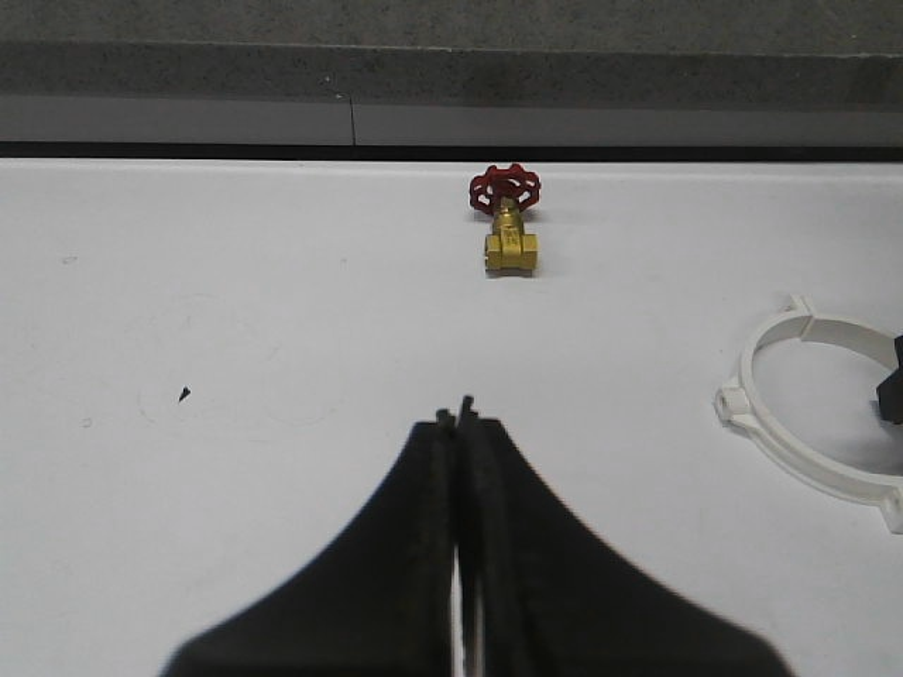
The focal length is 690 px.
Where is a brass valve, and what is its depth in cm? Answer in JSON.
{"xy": [502, 193], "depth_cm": 49.2}
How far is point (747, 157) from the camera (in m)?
0.576
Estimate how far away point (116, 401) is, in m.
0.395
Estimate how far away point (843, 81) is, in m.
0.508
